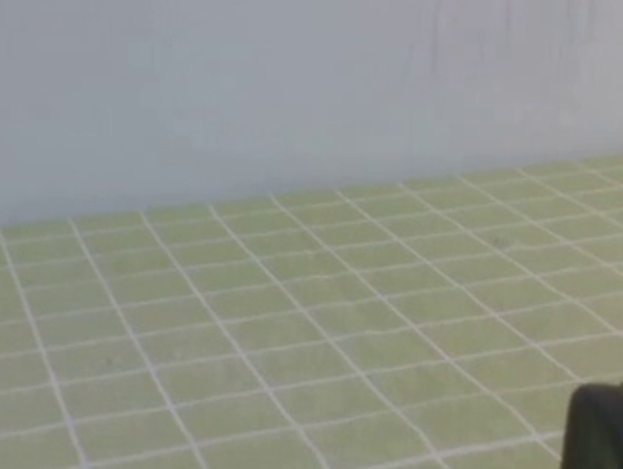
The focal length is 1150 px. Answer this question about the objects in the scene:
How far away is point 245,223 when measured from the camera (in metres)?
0.732

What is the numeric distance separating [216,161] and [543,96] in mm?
230

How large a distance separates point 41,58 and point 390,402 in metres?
0.316

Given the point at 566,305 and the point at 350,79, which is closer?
the point at 566,305

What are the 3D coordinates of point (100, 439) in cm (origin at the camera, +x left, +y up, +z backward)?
(9.1, -8.9, -49.5)

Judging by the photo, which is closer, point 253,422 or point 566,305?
point 253,422

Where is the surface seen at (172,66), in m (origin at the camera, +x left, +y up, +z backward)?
(0.086, 0.105, -0.714)

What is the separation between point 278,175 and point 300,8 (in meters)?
0.112

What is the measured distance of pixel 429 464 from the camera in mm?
477

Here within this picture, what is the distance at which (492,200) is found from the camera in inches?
30.11

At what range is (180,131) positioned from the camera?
734 millimetres

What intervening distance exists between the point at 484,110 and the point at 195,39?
0.685 feet

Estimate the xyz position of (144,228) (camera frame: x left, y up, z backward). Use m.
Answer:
(0.106, 0.004, -0.724)

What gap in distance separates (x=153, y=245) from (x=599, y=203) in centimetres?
28.7

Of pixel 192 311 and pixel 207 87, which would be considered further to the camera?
pixel 207 87

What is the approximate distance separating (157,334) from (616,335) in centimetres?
22.7

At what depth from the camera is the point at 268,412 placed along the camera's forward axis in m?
0.515

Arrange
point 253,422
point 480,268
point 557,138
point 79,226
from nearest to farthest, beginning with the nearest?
1. point 253,422
2. point 480,268
3. point 79,226
4. point 557,138

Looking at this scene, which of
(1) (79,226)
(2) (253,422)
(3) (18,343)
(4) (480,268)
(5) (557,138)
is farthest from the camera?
(5) (557,138)

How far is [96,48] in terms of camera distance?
69.5 centimetres

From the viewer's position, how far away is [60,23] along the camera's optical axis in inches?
26.85

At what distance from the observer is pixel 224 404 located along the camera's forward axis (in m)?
0.522

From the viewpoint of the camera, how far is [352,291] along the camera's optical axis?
0.632 metres
